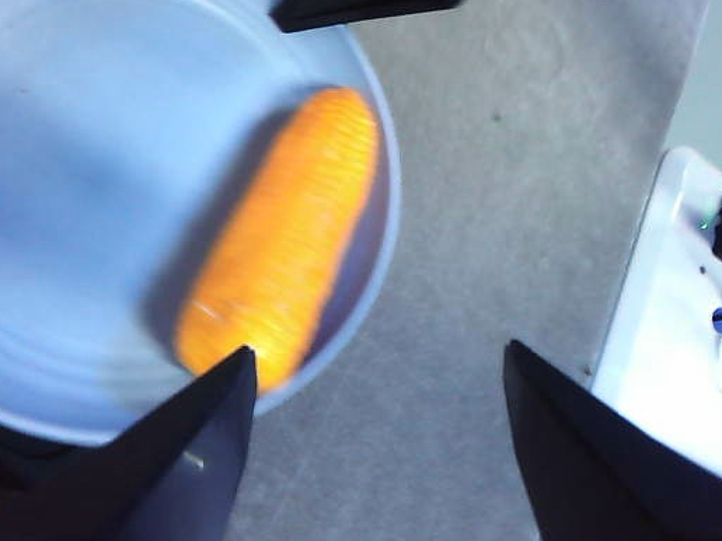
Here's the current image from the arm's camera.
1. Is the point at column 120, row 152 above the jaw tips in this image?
Yes.
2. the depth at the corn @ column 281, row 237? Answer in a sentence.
Looking through the camera, the corn @ column 281, row 237 is about 25.8 centimetres away.
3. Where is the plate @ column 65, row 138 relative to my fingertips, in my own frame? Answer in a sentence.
The TCP reaches the plate @ column 65, row 138 after a tool-frame translation of 13.0 centimetres to the left, 0.7 centimetres up and 14.9 centimetres forward.
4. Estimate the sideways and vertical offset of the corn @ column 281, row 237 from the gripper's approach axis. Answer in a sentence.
In the gripper frame, pointing the fingers straight at the corn @ column 281, row 237 calls for a shift of 4.2 centimetres to the left and 3.1 centimetres down.
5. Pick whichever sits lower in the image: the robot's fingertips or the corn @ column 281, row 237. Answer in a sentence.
The robot's fingertips are lower in the image.
